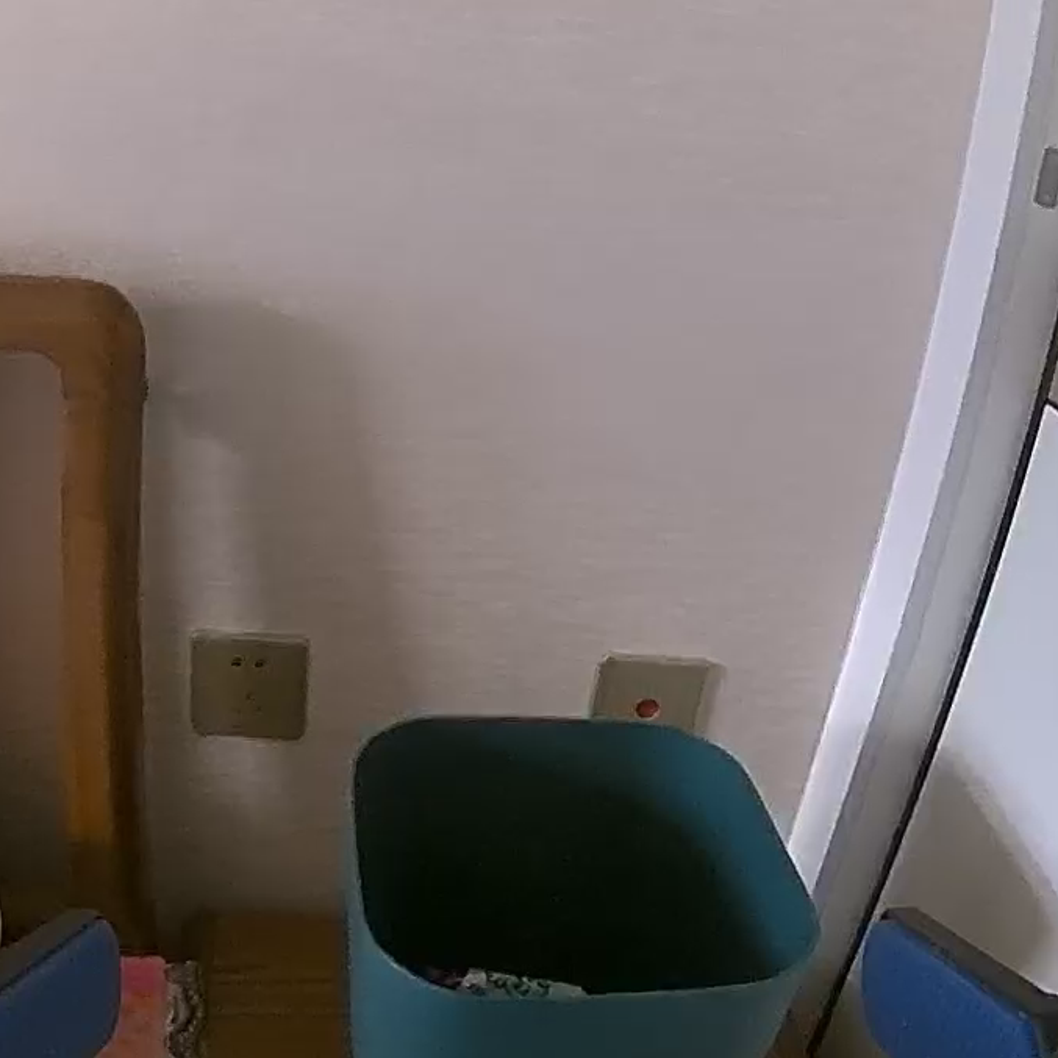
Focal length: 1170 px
Input: Toward which side of the frame must the switch plate seen at [250, 680] be moved to get to the teal trash bin seen at [614, 857]? Say left or right.
Output: Right.
Input: Is the measured width of the switch plate seen at [250, 680] below 30 mm? Return a boolean.
Output: False
Input: in the picture, is the teal trash bin seen at [614, 857] down or up relative to the switch plate seen at [250, 680]?
Output: Down.
